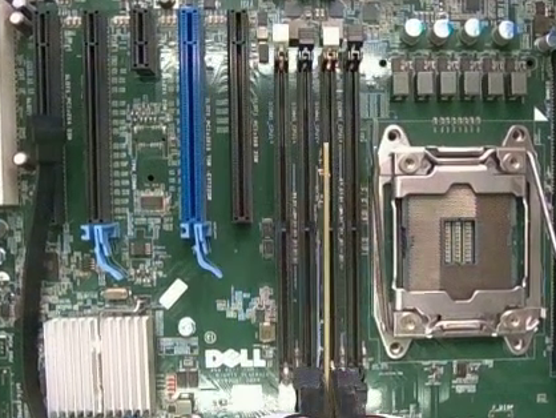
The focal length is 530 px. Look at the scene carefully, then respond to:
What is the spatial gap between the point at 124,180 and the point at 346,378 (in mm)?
137

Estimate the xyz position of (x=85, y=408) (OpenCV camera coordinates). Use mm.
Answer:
(-83, 86, 225)

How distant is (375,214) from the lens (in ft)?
0.747

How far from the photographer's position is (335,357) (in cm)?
22.9

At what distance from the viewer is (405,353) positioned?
0.232 metres

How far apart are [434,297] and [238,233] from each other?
0.090m

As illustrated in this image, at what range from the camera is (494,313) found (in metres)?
0.227

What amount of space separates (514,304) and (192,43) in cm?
17.9

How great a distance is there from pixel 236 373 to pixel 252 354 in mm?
11

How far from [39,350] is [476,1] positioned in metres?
0.247

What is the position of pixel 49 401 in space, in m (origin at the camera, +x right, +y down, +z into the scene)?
(-0.098, 0.083, 0.224)

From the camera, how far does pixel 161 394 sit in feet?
0.762

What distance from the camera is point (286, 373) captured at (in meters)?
0.228

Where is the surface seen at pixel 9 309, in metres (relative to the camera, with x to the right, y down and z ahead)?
(-0.118, 0.044, 0.232)

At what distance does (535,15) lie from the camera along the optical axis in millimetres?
231

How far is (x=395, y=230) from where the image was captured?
22.8 centimetres

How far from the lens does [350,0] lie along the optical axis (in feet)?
0.762

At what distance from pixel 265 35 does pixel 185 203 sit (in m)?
0.081
